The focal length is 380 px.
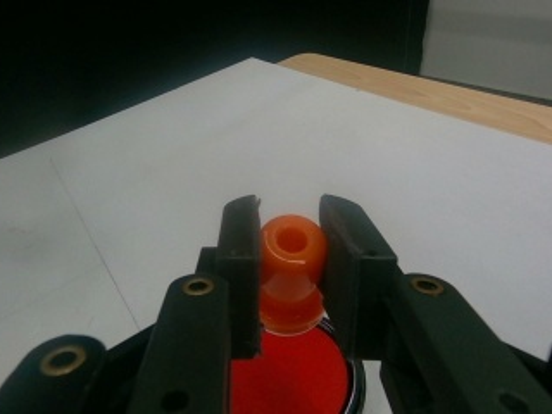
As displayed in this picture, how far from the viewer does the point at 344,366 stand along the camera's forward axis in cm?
16.1

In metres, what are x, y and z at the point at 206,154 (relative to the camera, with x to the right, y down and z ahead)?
(-0.064, -0.048, 0.339)

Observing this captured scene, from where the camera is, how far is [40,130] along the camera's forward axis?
0.47m

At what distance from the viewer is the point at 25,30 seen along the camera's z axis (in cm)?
42.8

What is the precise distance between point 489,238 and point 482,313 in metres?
0.05

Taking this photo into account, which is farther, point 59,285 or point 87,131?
point 87,131

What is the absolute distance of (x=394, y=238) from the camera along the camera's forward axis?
0.23m

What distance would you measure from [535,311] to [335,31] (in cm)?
86.7

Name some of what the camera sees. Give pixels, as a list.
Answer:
- orange knob [288, 259]

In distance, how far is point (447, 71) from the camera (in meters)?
1.60

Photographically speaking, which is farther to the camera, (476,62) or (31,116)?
(476,62)

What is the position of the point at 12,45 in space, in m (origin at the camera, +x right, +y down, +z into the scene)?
(-0.310, -0.191, 0.423)

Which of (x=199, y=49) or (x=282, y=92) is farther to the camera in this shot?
(x=199, y=49)

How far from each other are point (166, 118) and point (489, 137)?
312 mm

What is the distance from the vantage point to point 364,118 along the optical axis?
1.156 feet

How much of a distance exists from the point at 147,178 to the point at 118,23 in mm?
311

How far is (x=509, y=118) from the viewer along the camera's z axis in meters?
0.36

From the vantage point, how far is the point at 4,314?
0.728 feet
